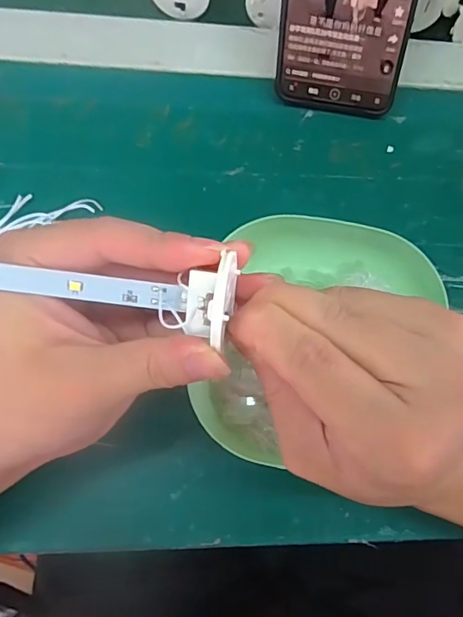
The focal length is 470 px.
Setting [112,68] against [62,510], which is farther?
[112,68]

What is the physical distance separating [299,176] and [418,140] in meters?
0.09

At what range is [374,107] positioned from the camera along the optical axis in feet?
1.03

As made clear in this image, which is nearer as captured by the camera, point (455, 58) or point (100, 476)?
point (100, 476)

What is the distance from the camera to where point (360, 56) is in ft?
0.98

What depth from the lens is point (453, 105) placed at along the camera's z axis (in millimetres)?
324

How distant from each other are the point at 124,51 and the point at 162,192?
101mm

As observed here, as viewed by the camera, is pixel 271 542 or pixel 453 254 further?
pixel 453 254

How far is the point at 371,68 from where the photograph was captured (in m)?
0.30

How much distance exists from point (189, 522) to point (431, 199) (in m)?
0.25

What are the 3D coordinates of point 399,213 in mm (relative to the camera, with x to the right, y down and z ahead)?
(113, -61, 304)

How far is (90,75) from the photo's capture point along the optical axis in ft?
1.12

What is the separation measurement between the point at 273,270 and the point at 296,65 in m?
0.13

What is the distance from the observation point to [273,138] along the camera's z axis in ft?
1.06

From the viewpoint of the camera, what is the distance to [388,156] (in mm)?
314

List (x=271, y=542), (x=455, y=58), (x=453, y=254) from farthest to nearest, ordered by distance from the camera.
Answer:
(x=455, y=58) → (x=453, y=254) → (x=271, y=542)

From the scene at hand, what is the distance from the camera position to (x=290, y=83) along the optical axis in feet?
1.04

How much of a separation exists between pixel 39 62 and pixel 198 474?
280 mm

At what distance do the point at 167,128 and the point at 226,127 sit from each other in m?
0.04

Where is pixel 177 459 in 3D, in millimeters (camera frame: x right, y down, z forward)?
(-29, 90, 275)

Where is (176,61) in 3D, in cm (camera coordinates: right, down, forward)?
(-3.2, -16.0, 34.0)

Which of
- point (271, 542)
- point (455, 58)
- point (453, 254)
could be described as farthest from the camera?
point (455, 58)

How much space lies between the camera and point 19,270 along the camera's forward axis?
18.3 centimetres
